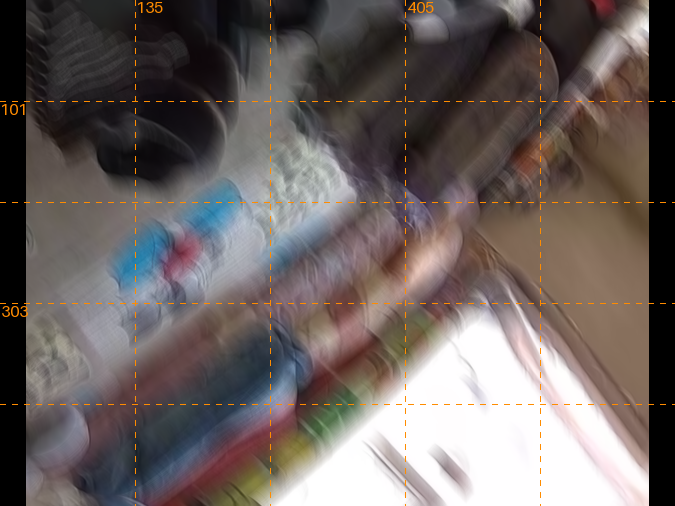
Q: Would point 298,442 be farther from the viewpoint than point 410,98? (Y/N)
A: Y.
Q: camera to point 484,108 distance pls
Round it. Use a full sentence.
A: The scene depth at point 484,108 is 0.6 meters.
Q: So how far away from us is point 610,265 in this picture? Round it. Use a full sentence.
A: From the look of it, point 610,265 is 2.2 meters from the camera.
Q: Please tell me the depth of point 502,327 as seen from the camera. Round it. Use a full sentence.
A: Point 502,327 appears at a camera distance of 1.9 meters.
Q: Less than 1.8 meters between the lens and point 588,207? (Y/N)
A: N.
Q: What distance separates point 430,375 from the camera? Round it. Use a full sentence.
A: From the lens, point 430,375 is about 1.9 meters away.
